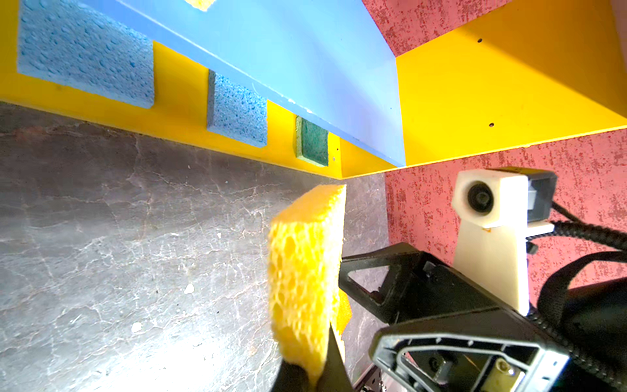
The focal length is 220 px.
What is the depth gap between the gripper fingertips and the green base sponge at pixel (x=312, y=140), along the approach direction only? 31.3 cm.
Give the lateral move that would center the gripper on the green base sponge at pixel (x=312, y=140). 0.7 cm right.
